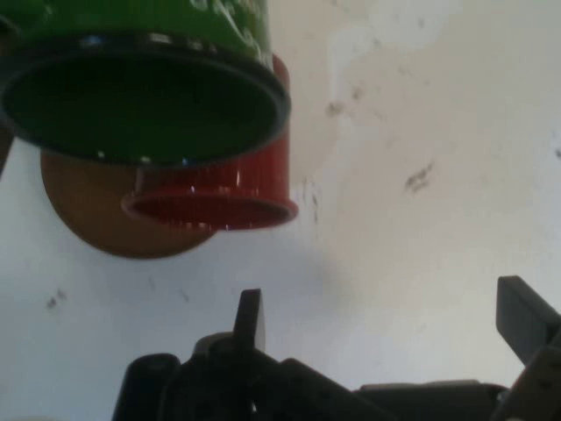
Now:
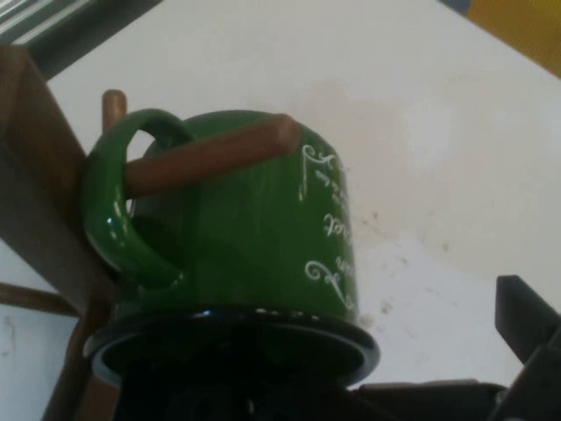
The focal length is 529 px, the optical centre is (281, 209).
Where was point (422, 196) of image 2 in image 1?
out of view
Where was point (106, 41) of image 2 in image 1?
out of view
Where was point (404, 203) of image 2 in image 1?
out of view
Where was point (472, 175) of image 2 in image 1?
out of view
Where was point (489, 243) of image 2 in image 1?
[473, 23]
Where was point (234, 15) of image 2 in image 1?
out of view
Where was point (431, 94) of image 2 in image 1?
out of view
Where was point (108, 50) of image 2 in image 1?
out of view
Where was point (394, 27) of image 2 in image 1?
out of view
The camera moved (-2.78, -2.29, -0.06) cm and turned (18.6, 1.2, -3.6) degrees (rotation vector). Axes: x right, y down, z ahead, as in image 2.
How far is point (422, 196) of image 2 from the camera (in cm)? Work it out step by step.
Match in image 1: out of view, so can't triangulate
Depth by eye ≈ 44.7 cm
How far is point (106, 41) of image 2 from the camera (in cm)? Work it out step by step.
Match in image 1: out of view, so can't triangulate
Depth by eye ≈ 50.6 cm
